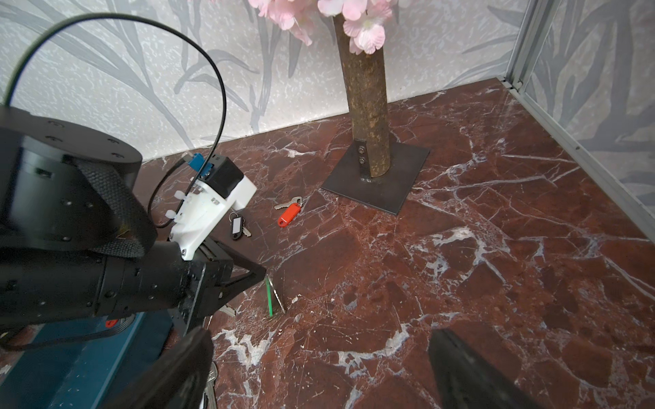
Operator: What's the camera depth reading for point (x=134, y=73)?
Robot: about 0.520 meters
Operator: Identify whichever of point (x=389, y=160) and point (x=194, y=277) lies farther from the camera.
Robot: point (x=389, y=160)
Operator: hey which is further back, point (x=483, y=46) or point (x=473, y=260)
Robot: point (x=483, y=46)
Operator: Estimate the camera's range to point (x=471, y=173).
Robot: about 0.360 meters
